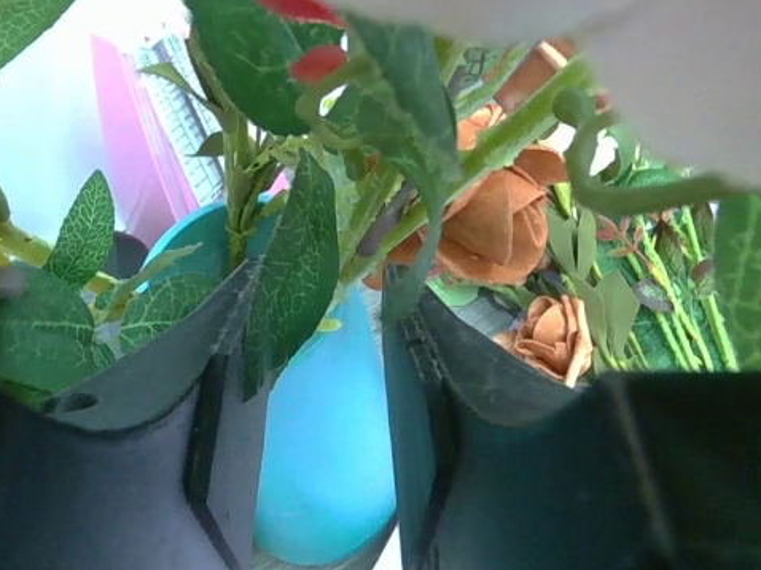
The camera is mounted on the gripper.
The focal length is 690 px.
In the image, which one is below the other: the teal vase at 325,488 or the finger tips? the teal vase at 325,488
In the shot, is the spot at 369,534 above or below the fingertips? below
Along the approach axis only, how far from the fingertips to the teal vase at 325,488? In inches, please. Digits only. 0.4
